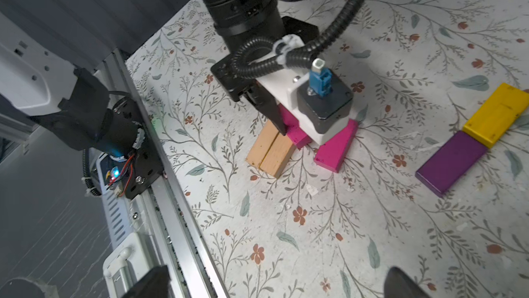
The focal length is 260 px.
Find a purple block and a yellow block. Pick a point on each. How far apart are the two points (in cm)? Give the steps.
Purple block: at (461, 151), depth ≈ 24.9 cm
Yellow block: at (509, 100), depth ≈ 25.1 cm
Difference in the image plane ≈ 6.7 cm
Depth difference = 25.1 - 24.9 = 0.2 cm
Straight-line distance = sqrt(difference in the image plane^2 + depth difference^2) = sqrt(6.7^2 + 0.2^2) = 6.7 cm
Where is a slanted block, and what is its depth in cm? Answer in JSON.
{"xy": [331, 153], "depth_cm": 29.6}
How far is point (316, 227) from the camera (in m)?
0.284
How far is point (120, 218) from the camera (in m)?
0.400
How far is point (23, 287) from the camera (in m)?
0.423
